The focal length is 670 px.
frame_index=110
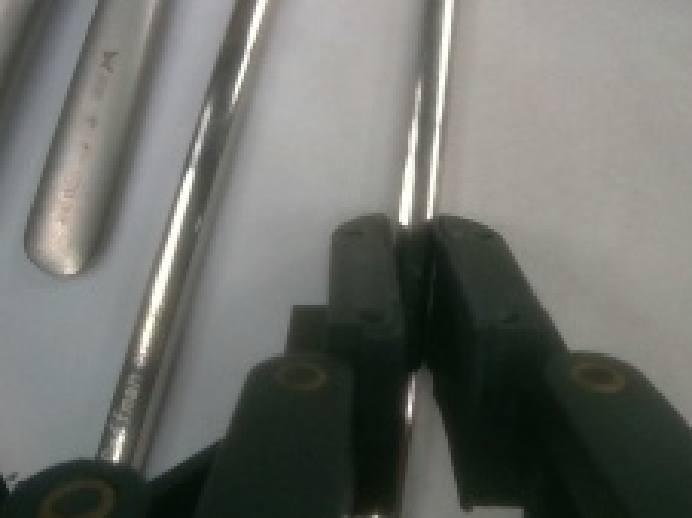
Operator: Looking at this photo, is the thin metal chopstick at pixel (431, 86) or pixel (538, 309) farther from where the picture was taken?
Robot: The thin metal chopstick at pixel (431, 86)
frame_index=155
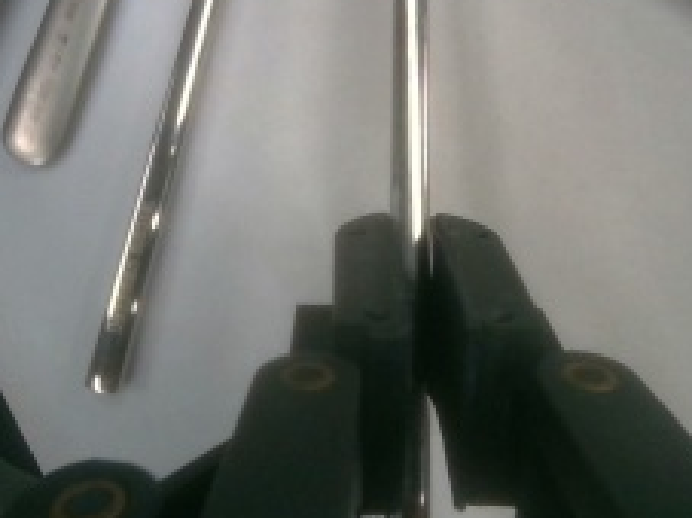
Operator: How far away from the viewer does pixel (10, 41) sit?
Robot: About 136 mm
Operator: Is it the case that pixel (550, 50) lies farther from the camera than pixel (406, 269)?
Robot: Yes
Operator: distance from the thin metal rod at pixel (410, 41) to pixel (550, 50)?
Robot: About 42 mm
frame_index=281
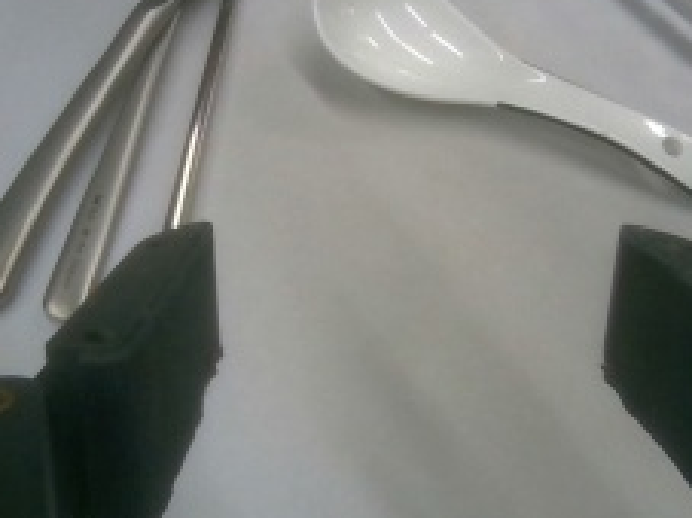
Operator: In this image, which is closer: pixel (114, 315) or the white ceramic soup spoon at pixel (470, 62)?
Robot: Pixel (114, 315)
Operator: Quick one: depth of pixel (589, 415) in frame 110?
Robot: About 61 mm
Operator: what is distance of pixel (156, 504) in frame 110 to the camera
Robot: About 61 mm
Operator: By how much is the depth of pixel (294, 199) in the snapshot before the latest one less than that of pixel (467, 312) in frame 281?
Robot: 43 mm
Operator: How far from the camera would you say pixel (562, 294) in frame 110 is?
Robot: About 111 mm
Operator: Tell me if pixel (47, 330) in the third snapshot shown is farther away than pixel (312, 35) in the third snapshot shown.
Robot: No
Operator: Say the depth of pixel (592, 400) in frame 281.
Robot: About 171 mm
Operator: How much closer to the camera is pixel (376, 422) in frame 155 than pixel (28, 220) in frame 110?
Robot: 36 mm
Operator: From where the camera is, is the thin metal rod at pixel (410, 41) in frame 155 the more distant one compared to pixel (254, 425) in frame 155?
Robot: Yes
